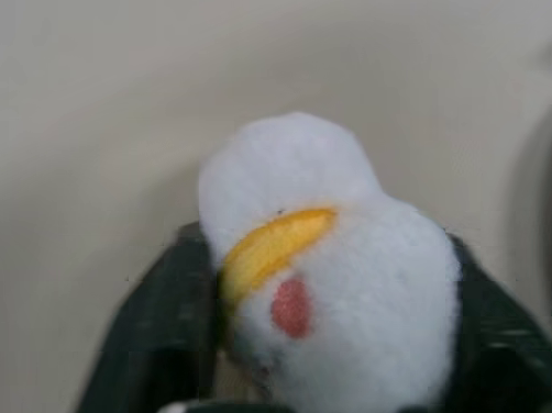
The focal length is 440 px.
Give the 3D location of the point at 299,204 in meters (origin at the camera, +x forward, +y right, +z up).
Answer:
(0.076, 0.004, 0.000)

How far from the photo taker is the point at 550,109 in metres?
0.122

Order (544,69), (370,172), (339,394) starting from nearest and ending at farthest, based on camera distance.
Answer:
(339,394) → (370,172) → (544,69)

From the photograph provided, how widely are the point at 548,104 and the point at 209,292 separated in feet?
0.362

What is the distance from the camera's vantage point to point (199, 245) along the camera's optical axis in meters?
0.081

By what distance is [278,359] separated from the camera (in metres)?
0.070

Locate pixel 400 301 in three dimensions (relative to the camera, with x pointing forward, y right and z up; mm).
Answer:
(67, 19, -15)

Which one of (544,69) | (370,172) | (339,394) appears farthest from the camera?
(544,69)

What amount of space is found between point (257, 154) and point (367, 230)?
0.084 feet

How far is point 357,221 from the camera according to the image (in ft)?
0.241

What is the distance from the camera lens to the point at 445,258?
7.2cm

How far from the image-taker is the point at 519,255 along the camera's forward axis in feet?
0.341

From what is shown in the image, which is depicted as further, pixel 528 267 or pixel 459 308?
pixel 528 267

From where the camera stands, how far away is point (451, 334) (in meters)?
0.068

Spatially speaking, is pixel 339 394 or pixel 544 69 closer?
pixel 339 394

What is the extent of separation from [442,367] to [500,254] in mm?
48

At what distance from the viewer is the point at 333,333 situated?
0.067 m

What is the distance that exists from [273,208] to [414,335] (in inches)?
1.20

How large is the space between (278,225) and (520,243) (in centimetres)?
6.7

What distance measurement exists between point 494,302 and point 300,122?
4.8 centimetres

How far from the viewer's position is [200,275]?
0.073 metres

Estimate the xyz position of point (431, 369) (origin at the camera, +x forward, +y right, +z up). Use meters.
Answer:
(0.066, 0.023, -0.025)
